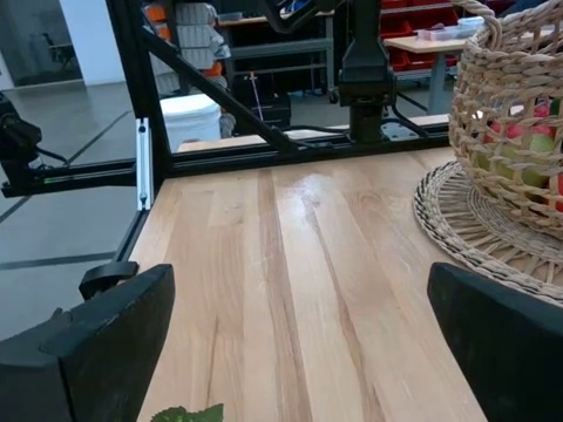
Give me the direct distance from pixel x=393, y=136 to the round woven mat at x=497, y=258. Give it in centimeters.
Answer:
They're about 33.7 centimeters apart.
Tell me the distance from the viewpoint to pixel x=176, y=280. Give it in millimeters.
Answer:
Estimated at 392 millimeters.
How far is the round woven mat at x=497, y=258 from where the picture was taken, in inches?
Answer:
That's 15.0 inches.
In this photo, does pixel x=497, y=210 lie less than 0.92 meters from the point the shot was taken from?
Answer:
yep
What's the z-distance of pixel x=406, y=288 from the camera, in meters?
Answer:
The depth is 0.356 meters.
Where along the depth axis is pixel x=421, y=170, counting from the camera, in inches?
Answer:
Estimated at 22.8 inches.
